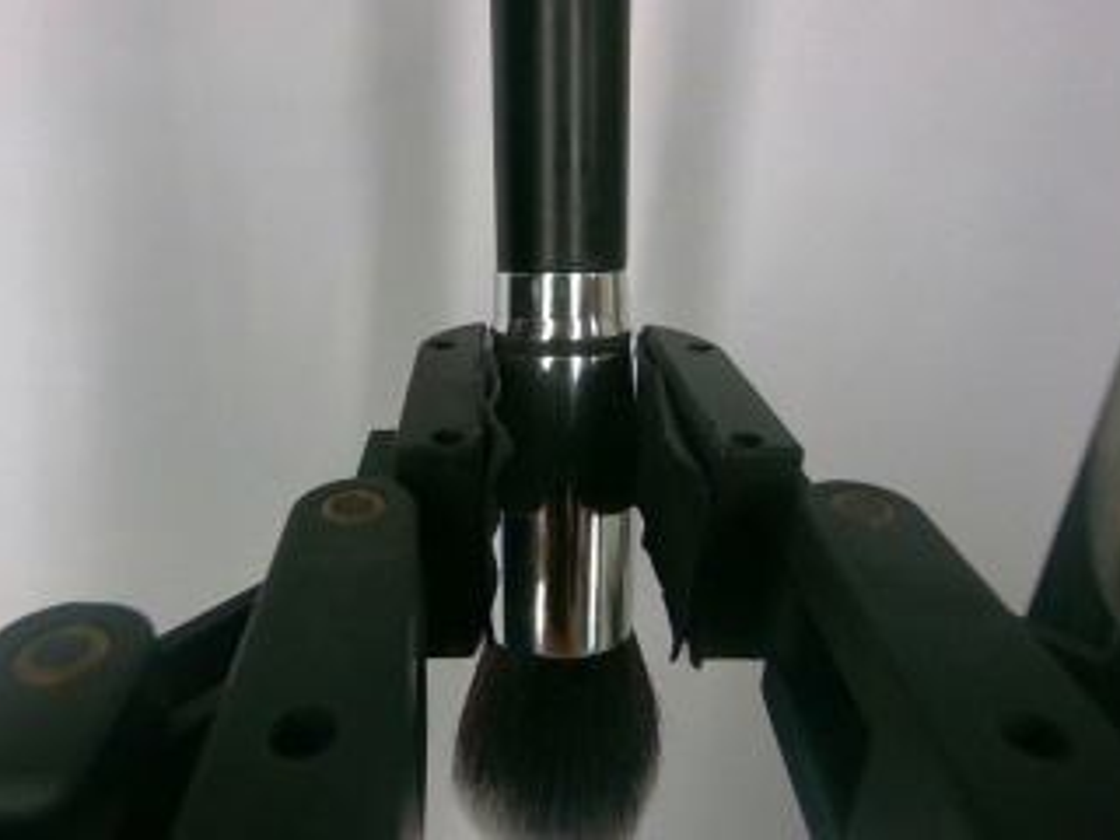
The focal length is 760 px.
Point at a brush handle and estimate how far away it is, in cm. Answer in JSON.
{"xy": [558, 36], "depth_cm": 7.9}
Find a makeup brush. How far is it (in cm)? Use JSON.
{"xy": [558, 722], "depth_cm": 9.2}
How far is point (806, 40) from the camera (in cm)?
15.8
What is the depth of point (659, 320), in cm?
17.1
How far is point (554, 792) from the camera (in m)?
0.09
